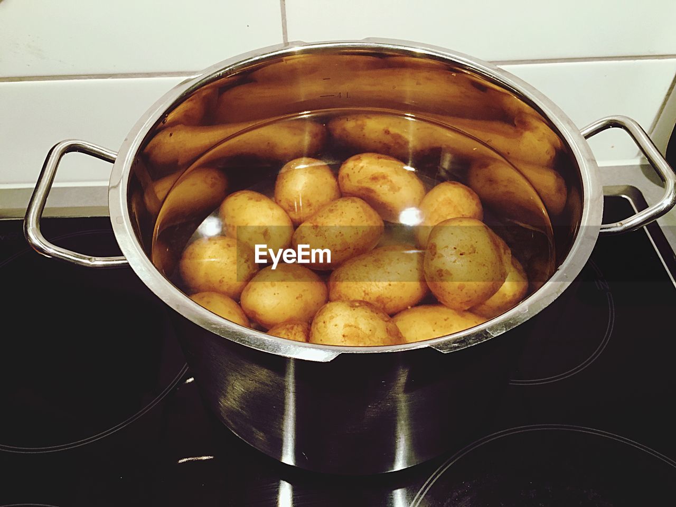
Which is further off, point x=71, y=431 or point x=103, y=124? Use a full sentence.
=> Of point x=71, y=431 and point x=103, y=124, the one farther from the camera is point x=103, y=124.
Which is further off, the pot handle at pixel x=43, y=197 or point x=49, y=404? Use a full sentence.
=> Of the pot handle at pixel x=43, y=197 and point x=49, y=404, the one farther from the camera is point x=49, y=404.
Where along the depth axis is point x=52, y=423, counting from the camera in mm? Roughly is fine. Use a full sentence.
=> The camera's distance to point x=52, y=423 comes out to 478 millimeters.
